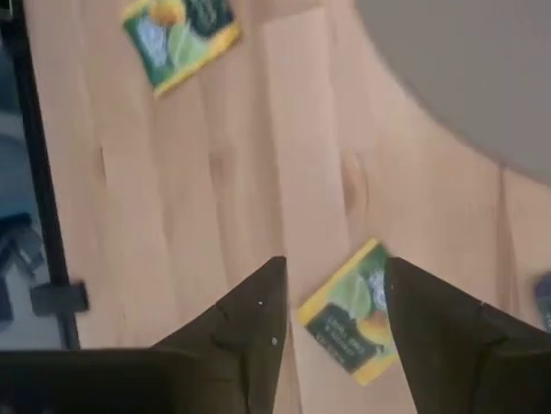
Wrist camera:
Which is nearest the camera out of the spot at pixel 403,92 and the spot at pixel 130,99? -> spot at pixel 403,92
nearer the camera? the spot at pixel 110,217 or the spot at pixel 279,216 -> spot at pixel 279,216
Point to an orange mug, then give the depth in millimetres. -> not in this picture
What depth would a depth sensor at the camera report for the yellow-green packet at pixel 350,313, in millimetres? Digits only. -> 234
